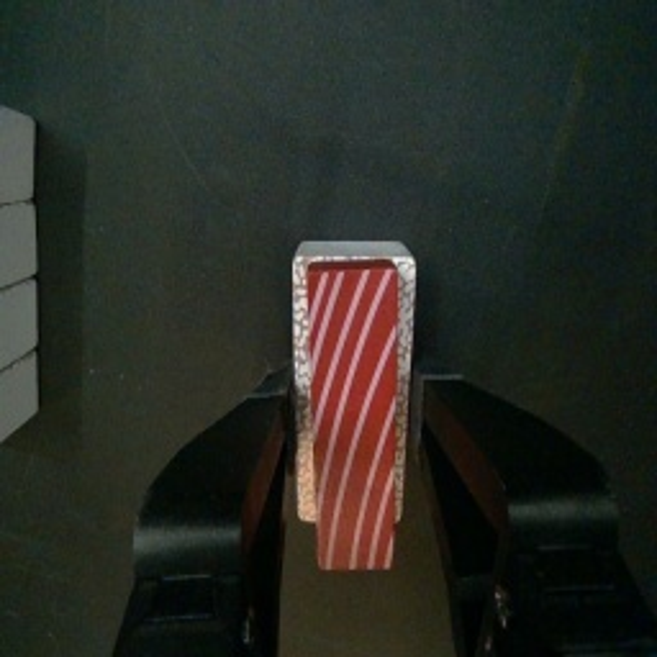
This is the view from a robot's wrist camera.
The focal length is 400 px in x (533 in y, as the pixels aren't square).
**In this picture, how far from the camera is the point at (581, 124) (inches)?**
About 5.1 inches from the camera.

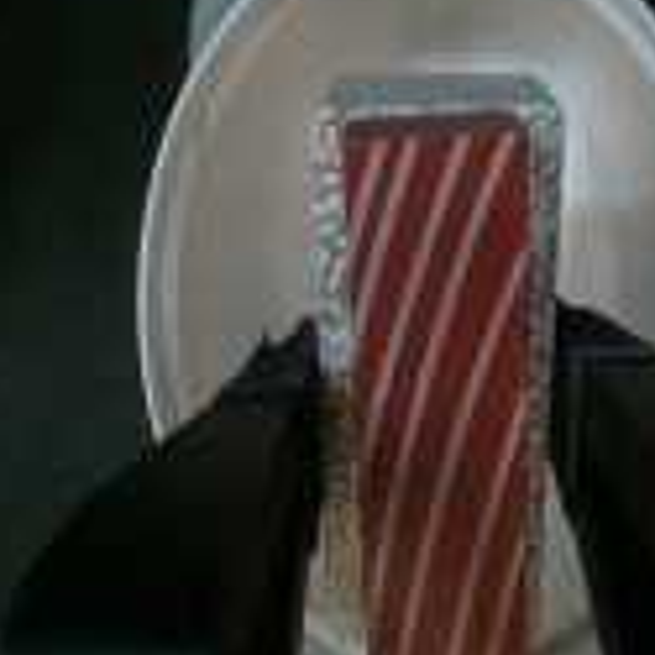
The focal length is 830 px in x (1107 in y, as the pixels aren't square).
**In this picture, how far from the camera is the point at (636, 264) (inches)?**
About 7.0 inches from the camera.

